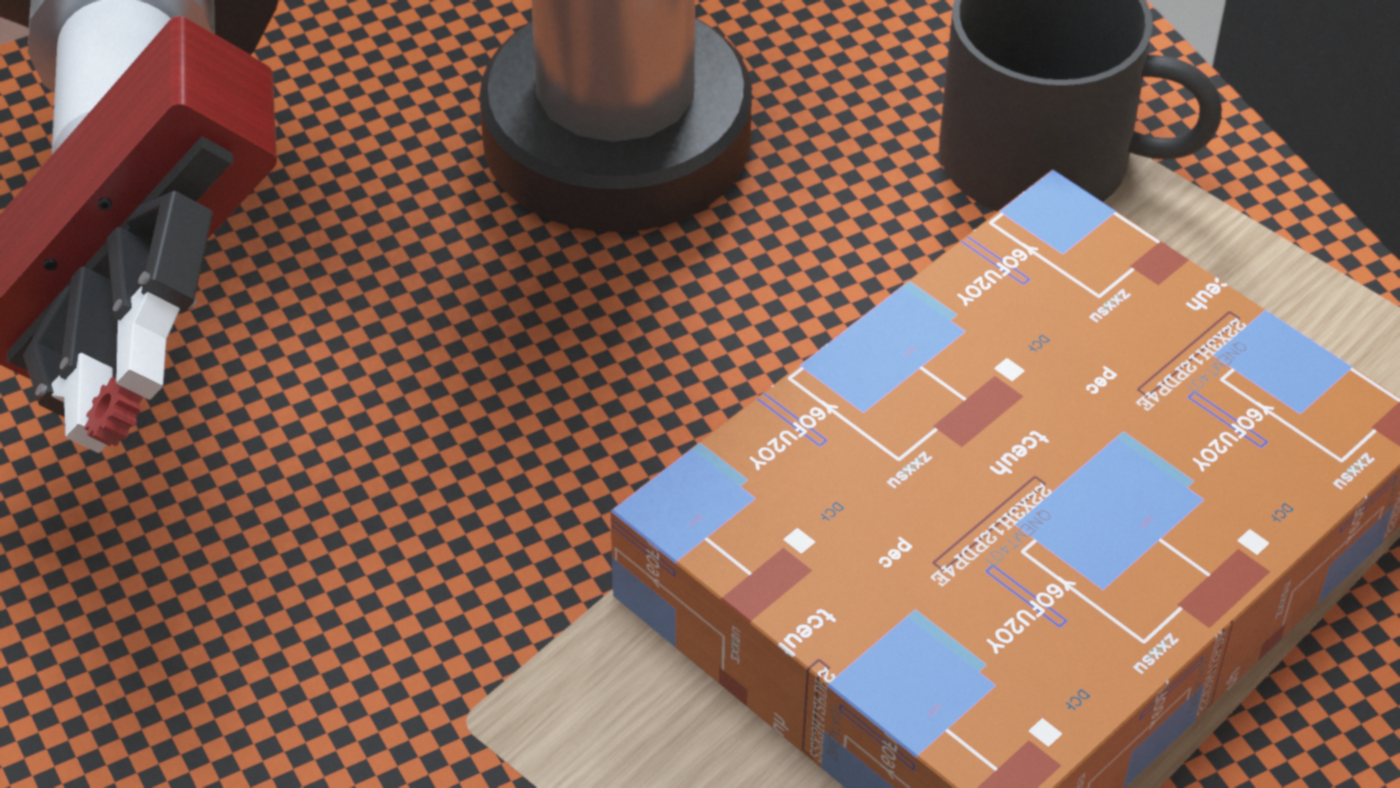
Q: Point 688,195 is how far from the camera?
A: 121.0 cm.
Q: Checking: how far is the gear at pixel 112,413 from my camera right now?
A: 91.0 cm.
Q: I need the actual distance from the mug at pixel 1056,118 to the gear at pixel 112,413, not the on-screen one.
A: 45.5 cm.
Q: How far is the mug at pixel 1056,118 from me, looking through this camera?
A: 117.9 cm.
Q: From the camera's point of view, is point 614,178 more than 230 cm away? True or false?
A: False.
Q: At what distance from the camera does point 1330,540 appear?
A: 105.0 cm.
Q: I'd like the distance from the camera to point 132,766.
A: 103.8 cm.
